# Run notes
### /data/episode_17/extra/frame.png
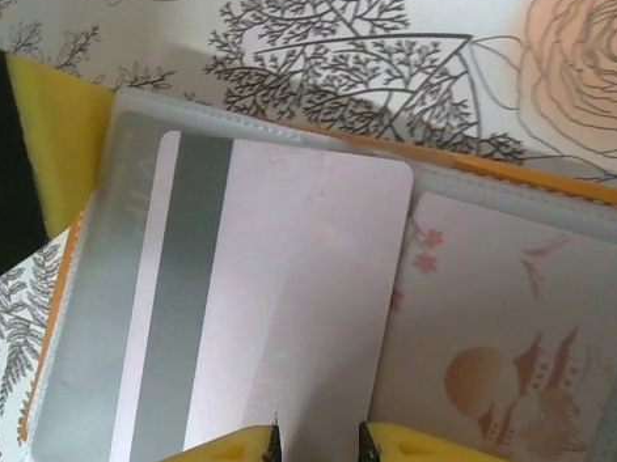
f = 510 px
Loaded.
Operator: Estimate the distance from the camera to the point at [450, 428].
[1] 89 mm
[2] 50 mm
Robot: [1]
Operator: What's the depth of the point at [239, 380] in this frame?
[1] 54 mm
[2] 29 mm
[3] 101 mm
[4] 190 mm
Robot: [3]
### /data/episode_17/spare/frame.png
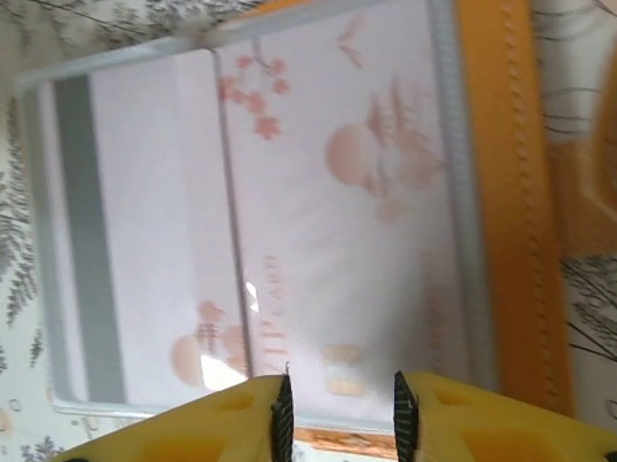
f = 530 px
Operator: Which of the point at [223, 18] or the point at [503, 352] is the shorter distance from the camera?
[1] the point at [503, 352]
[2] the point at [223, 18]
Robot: [1]
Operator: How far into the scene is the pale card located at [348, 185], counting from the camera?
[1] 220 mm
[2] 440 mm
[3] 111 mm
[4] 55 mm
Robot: [3]
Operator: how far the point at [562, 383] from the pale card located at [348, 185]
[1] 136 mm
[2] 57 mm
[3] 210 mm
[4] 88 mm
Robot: [2]
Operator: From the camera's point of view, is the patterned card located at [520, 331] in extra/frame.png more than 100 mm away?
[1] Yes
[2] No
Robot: [2]
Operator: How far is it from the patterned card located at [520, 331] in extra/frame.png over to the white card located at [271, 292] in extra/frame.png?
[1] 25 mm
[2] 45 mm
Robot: [2]
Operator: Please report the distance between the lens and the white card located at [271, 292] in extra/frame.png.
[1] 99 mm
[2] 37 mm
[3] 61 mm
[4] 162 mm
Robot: [1]
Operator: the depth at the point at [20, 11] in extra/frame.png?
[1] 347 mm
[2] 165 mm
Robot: [2]
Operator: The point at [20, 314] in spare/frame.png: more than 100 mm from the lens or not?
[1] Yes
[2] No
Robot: [1]
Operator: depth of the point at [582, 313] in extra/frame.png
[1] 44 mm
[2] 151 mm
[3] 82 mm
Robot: [3]
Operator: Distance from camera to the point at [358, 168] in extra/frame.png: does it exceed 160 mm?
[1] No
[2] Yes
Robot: [1]
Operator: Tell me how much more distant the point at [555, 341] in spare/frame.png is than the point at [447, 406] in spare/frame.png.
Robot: 21 mm.
